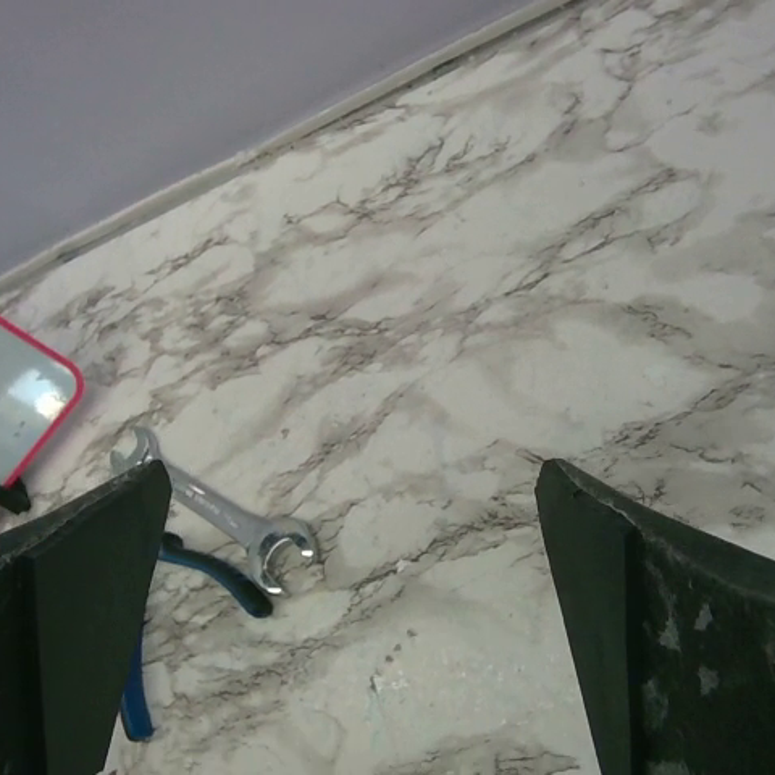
With 0.06 metres more along my pointing direction, would I still be short of the wrench at pixel (260,533)? -> yes
Relative to the hand, does the wrench at pixel (260,533) fall on the left or right? -> left
